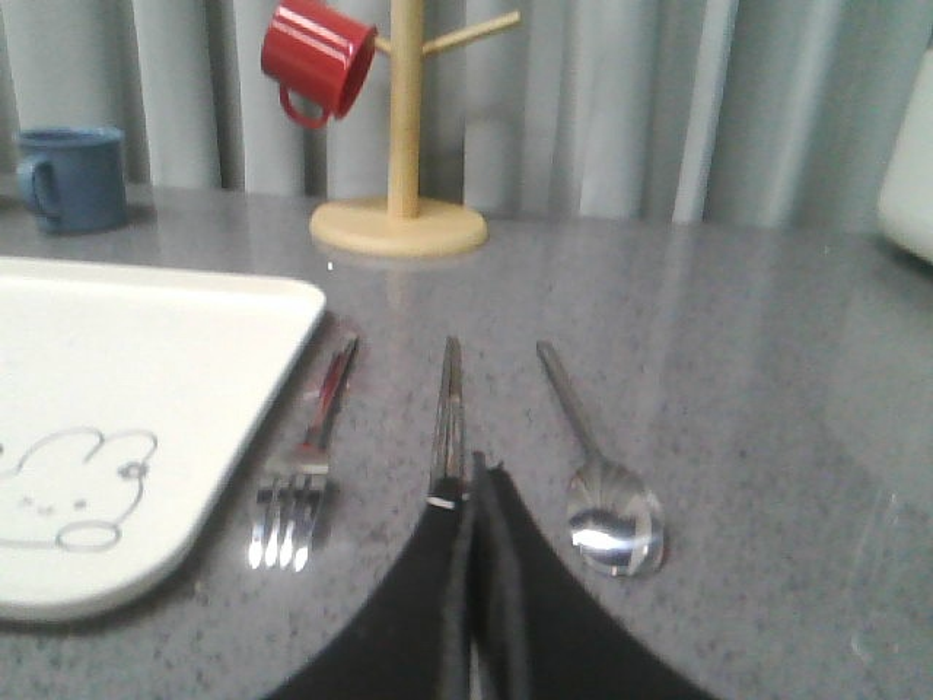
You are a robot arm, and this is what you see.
- sideways move to the spoon: right 53 millimeters
- the fork distance to camera: 261 millimeters
- TCP advance needed to reach the spoon: 131 millimeters
- the fork L/R of the fingertips: left
